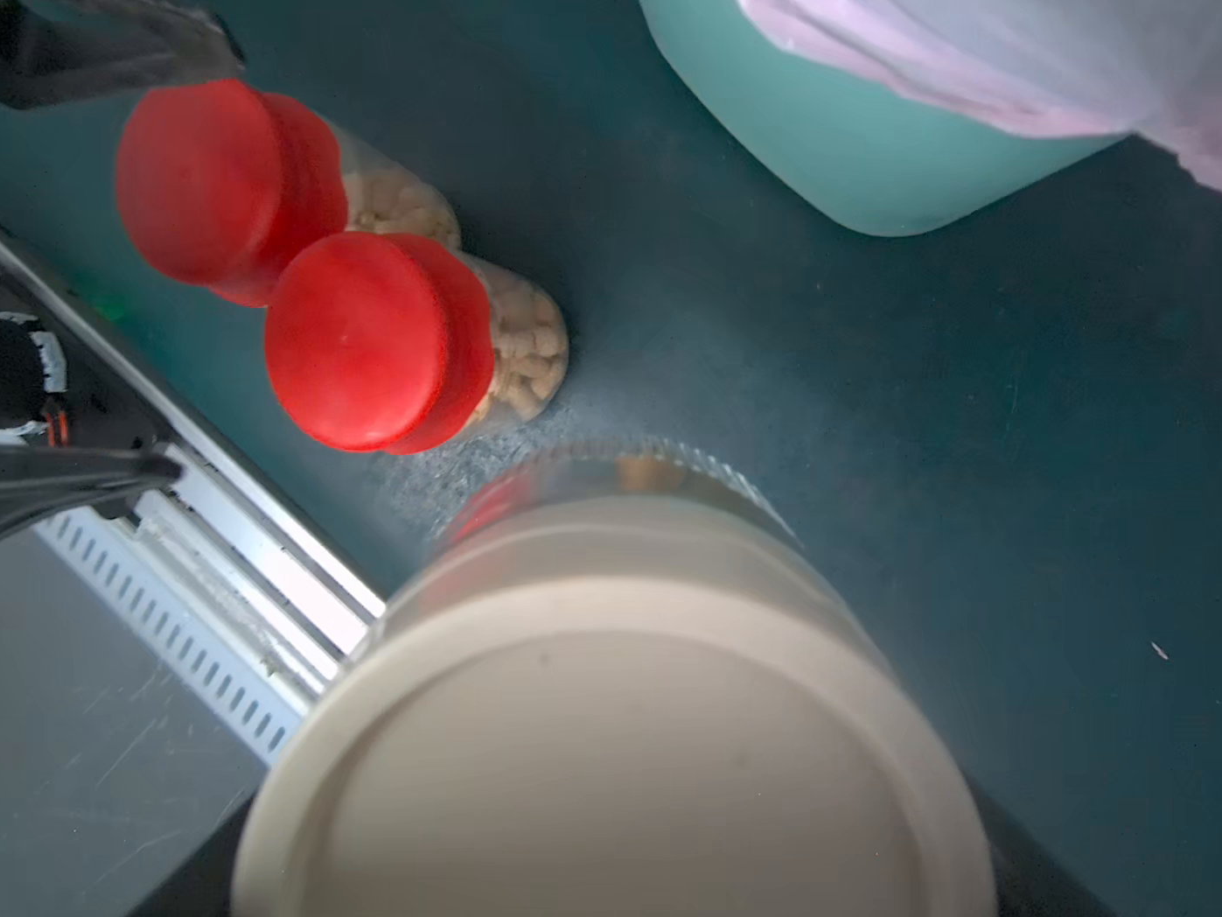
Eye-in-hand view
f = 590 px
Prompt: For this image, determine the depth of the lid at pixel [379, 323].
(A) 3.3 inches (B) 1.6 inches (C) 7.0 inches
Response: (C)

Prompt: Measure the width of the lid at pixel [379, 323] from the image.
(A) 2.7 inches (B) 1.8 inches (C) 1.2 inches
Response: (A)

